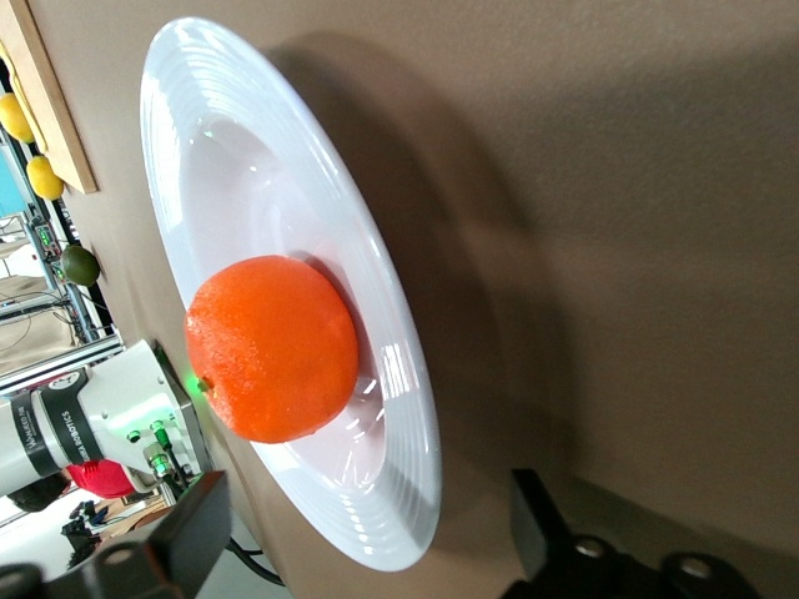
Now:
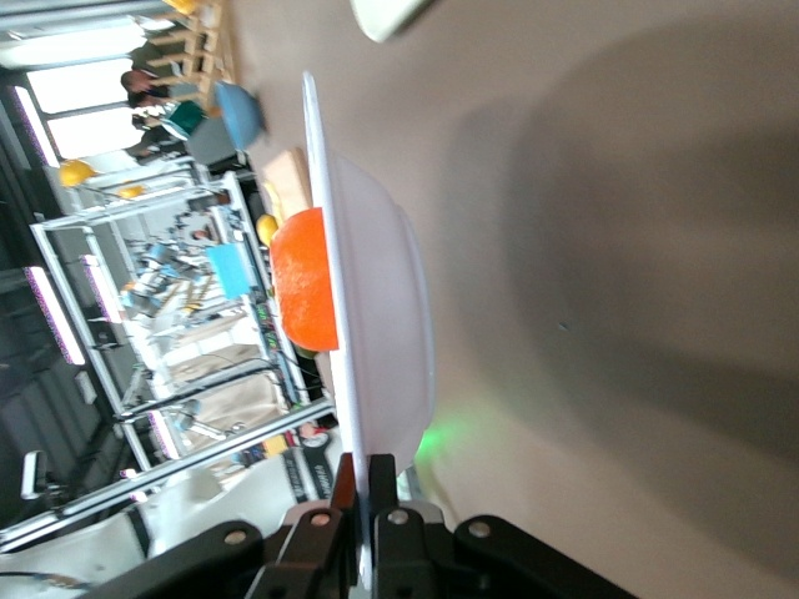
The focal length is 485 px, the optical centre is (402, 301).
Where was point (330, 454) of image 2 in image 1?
[84, 398]
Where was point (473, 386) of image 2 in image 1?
hidden
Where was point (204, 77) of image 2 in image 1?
out of view
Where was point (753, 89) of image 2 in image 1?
out of view
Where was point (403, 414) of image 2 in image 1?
moved
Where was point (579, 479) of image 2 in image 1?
hidden
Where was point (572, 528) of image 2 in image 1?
hidden
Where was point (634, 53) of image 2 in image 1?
out of view
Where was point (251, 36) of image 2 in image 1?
out of view
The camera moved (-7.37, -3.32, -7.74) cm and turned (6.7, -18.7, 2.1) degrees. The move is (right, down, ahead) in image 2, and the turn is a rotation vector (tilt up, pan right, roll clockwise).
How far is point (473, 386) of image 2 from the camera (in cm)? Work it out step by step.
In image 1: hidden, so can't triangulate
Depth by eye ≈ 44.3 cm
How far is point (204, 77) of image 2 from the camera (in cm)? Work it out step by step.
In image 1: out of view, so can't triangulate
Depth by eye ≈ 104.4 cm
